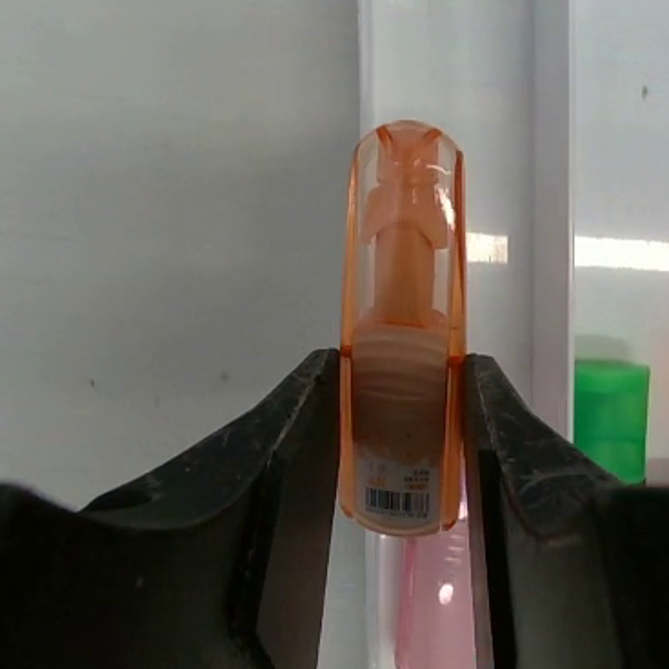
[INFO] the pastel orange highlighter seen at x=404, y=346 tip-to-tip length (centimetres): 7.9
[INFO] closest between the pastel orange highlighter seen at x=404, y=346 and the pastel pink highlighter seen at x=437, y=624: pastel orange highlighter
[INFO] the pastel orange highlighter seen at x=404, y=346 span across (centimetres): 2.3
